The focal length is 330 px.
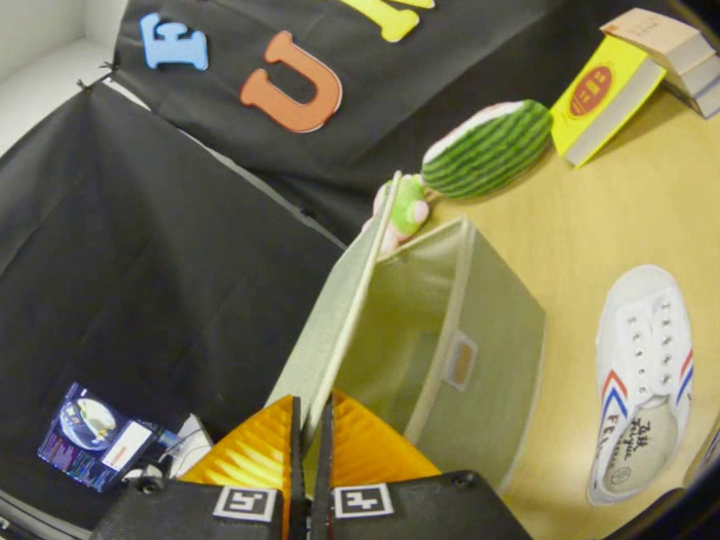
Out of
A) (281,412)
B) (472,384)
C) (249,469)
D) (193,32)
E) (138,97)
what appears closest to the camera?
(249,469)

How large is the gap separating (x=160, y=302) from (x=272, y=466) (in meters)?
1.03

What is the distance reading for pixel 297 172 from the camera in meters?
0.97

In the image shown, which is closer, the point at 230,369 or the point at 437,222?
the point at 437,222

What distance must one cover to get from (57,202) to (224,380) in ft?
3.03

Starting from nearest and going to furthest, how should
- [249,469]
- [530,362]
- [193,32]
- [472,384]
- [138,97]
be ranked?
[249,469] → [472,384] → [530,362] → [193,32] → [138,97]

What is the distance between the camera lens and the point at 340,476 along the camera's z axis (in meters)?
0.08

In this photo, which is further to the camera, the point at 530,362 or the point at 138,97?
the point at 138,97

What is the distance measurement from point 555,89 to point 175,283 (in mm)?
1246

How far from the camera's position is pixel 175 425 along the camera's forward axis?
894mm

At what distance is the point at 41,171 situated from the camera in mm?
685

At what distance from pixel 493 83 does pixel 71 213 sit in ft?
4.27

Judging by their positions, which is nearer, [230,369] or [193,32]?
[193,32]

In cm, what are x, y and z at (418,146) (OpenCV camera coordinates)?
(16.2, -36.4, 79.7)

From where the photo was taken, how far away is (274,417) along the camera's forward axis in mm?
119

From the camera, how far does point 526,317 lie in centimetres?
30.2

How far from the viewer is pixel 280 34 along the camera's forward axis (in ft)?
2.04

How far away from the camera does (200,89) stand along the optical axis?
807 mm

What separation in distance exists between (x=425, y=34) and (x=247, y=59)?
498 millimetres

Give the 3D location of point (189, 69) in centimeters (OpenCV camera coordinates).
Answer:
(-50.6, -73.1, 74.7)

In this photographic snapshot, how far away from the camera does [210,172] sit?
1.01 metres

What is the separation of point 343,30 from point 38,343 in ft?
4.62

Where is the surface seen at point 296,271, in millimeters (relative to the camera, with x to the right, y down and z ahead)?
(-219, 7, 1132)
